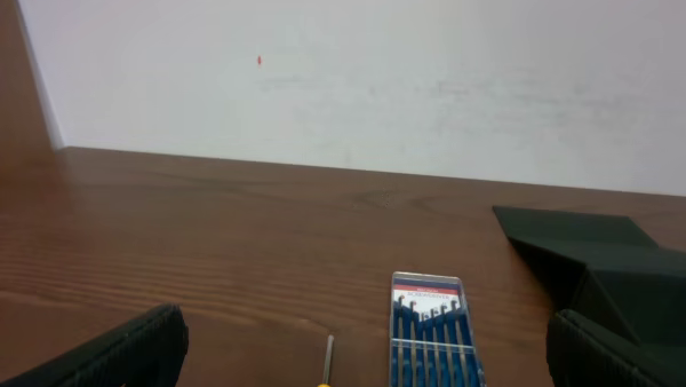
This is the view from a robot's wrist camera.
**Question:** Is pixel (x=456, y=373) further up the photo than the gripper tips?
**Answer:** No.

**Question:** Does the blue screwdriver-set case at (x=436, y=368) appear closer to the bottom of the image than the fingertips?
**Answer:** Yes.

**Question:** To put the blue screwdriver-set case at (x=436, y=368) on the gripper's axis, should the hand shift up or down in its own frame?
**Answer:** Down.

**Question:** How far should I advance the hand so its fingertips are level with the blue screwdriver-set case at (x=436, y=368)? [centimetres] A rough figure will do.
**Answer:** Approx. 12 cm.

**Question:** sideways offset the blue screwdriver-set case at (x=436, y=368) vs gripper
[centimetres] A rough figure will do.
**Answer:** 5 cm to the right.

